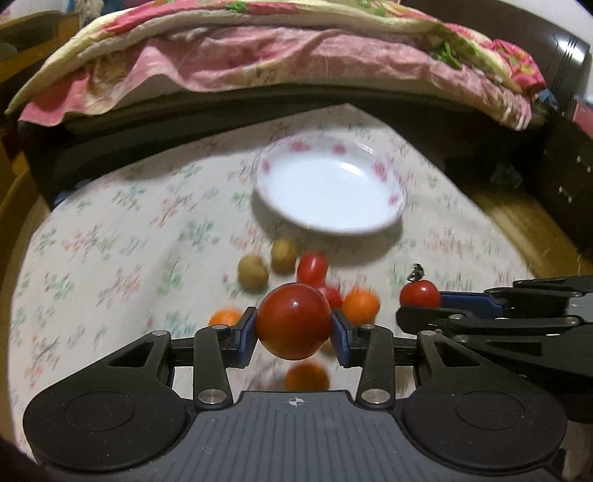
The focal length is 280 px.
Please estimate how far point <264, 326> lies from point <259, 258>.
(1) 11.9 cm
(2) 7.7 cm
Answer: 1
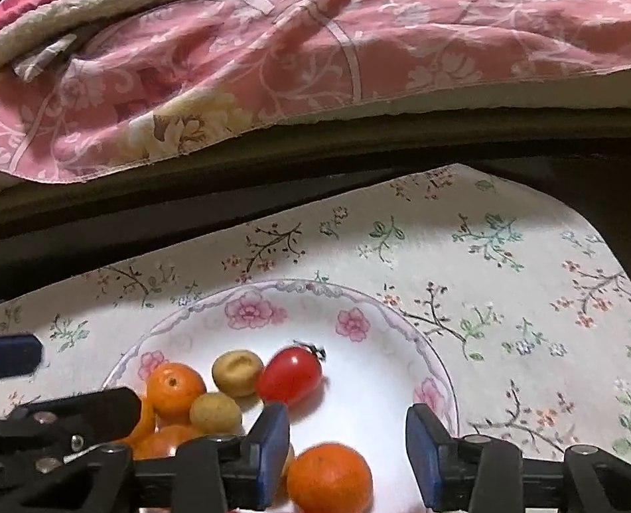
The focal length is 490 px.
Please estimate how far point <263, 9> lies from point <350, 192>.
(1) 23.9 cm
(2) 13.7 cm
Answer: 2
